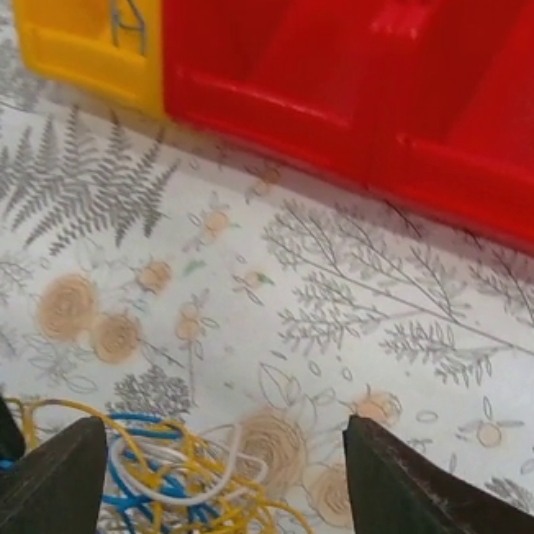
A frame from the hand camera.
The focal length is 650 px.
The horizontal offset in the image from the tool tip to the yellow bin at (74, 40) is 0.087 meters left.
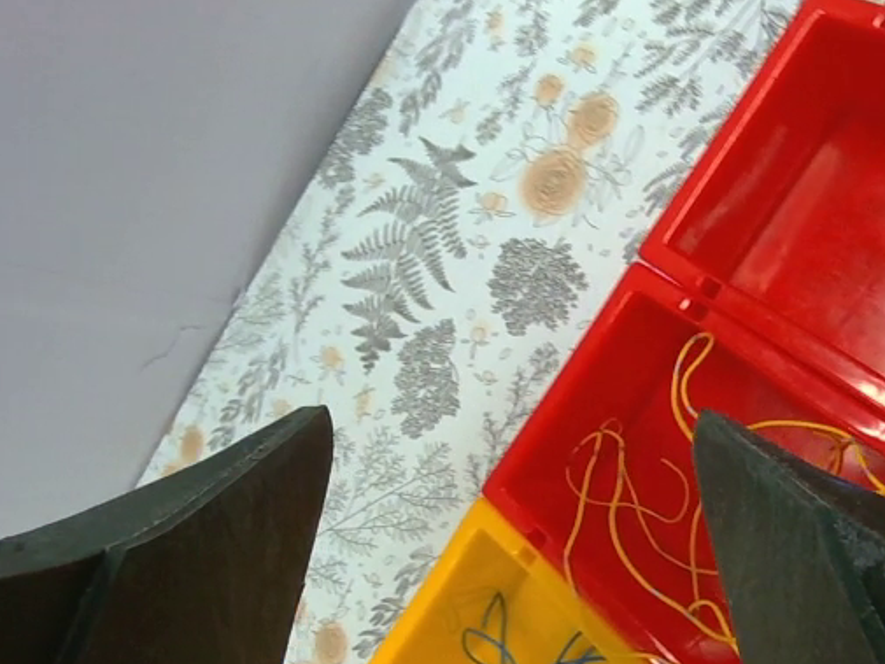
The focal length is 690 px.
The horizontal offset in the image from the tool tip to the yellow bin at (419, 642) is 0.045 meters left.
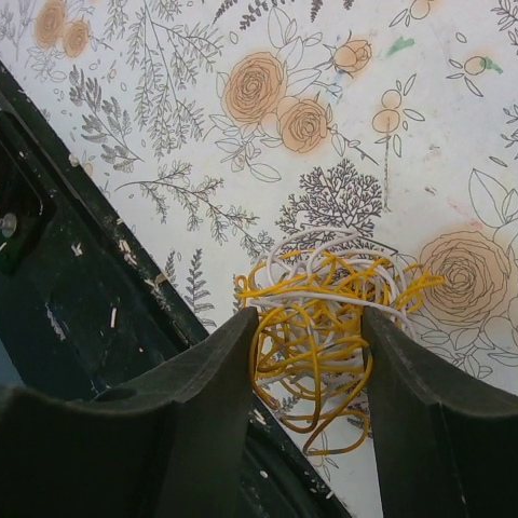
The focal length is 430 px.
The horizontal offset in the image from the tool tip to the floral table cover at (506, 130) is 0.078 meters right.
